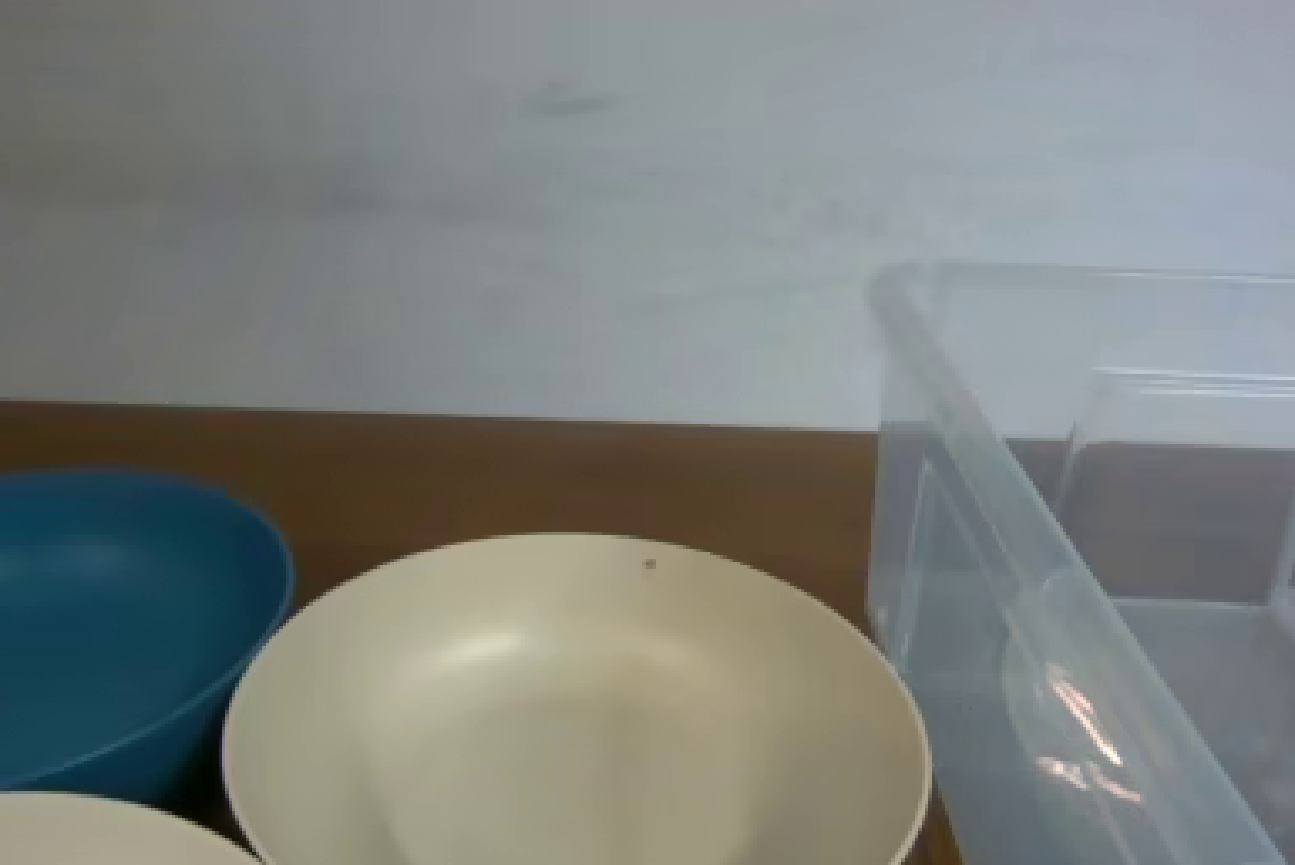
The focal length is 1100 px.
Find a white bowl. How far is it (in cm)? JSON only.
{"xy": [573, 748], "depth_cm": 37.2}
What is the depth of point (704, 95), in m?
0.537
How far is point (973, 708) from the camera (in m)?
0.273
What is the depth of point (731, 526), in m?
0.518
